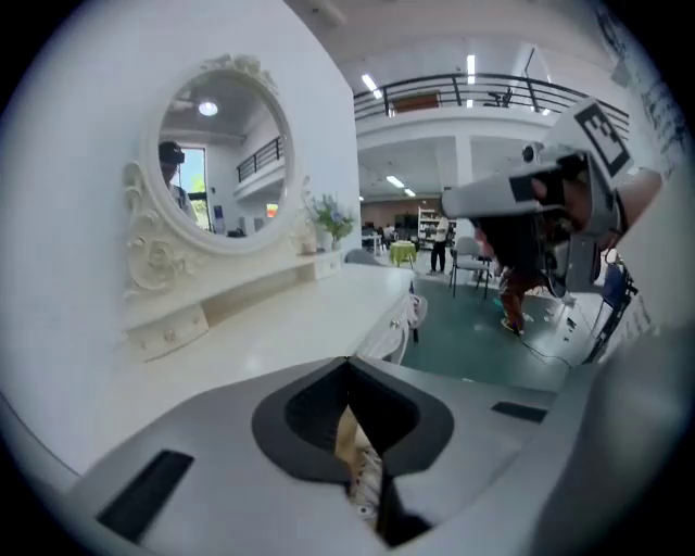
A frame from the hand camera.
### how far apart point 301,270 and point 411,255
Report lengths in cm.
404.0cm.

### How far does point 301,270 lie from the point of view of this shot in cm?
64.0cm.

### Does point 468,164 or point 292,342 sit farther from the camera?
Point 468,164.

